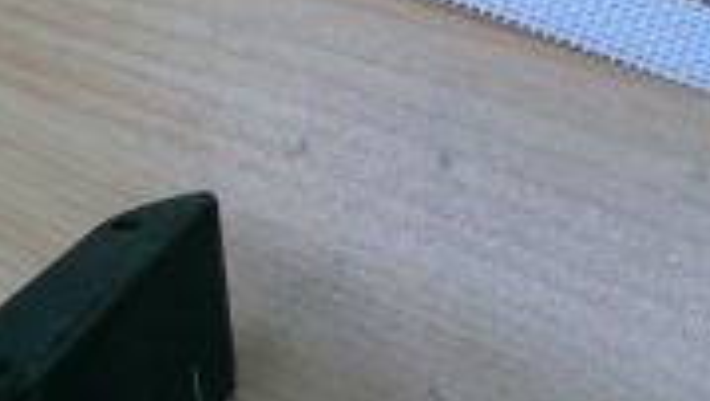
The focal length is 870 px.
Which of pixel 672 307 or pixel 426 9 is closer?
pixel 672 307

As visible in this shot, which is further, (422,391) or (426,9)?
(426,9)

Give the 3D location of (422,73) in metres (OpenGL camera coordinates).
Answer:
(0.010, 0.018, -0.123)

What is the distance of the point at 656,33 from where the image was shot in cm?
12.0

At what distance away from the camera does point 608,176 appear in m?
0.111

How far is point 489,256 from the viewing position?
10.9 centimetres

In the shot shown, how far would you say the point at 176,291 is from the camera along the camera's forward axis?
0.263 feet

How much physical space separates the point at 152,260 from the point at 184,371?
1.2 centimetres

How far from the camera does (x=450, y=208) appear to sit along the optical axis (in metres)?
0.113

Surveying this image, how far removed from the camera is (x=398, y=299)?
0.108m

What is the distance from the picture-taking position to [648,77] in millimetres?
117

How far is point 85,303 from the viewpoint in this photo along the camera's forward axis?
0.070 metres

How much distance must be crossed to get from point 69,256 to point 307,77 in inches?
2.17

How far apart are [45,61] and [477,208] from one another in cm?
6.7

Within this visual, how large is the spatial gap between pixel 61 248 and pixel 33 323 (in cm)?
5.2

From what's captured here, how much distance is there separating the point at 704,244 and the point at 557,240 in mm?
19

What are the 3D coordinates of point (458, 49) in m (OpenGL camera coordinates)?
(0.015, 0.022, -0.124)

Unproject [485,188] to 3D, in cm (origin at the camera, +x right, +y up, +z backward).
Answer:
(1.7, 0.2, -11.3)

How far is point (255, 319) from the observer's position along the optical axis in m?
0.110

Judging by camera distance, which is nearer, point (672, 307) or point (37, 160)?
point (672, 307)
